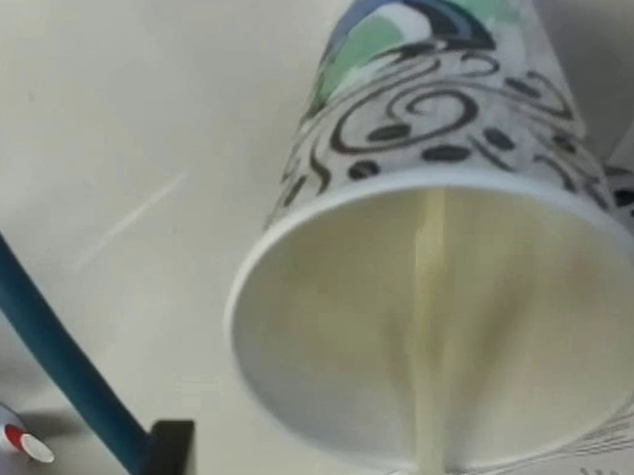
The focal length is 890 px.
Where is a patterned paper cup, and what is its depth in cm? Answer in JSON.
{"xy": [440, 113], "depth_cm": 16.9}
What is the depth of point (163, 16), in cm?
25.5
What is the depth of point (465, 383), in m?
0.218
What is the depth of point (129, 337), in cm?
36.7
